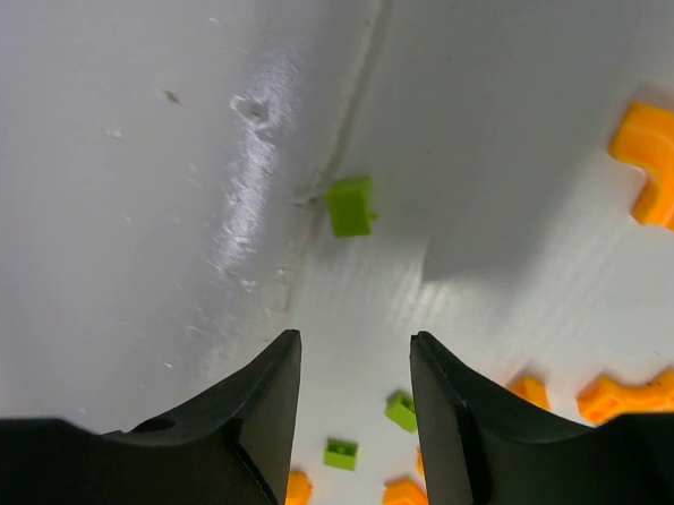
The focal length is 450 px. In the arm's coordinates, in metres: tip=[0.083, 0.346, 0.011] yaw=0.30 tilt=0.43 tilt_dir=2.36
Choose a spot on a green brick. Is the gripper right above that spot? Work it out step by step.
Green brick: pixel (340, 453)
Spot straight below the gripper: (371, 297)
Error right in the picture ≈ -0.014 m
Error up in the picture ≈ -0.085 m
Picture right, in the arm's axes = (cos(yaw), sin(yaw)) = (cos(0.30), sin(0.30)) = (0.955, 0.296)
Picture up, in the arm's axes = (-sin(yaw), cos(yaw)) = (-0.296, 0.955)
Move = error right * picture right + error up * picture up = -0.014 * (0.955, 0.296) + (-0.085) * (-0.296, 0.955) = (0.012, -0.085) m
Target = tip + move = (0.083, 0.346) + (0.012, -0.085) = (0.095, 0.261) m
Distance to move = sqrt(0.012^2 + (-0.085)^2) = 0.086 m
Lined up (within 0.02 m)? 0.086 >= 0.02, so no
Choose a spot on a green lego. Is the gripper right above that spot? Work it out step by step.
Green lego: pixel (348, 197)
Spot straight below the gripper: (371, 297)
Error right in the picture ≈ -0.005 m
Error up in the picture ≈ 0.044 m
Picture right, in the arm's axes = (cos(yaw), sin(yaw)) = (cos(0.30), sin(0.30)) = (0.955, 0.296)
Picture up, in the arm's axes = (-sin(yaw), cos(yaw)) = (-0.296, 0.955)
Move = error right * picture right + error up * picture up = -0.005 * (0.955, 0.296) + 0.044 * (-0.296, 0.955) = (-0.018, 0.041) m
Target = tip + move = (0.083, 0.346) + (-0.018, 0.041) = (0.065, 0.387) m
Distance to move = sqrt((-0.018)^2 + 0.041^2) = 0.045 m
Lined up (within 0.02 m)? 0.045 >= 0.02, so no
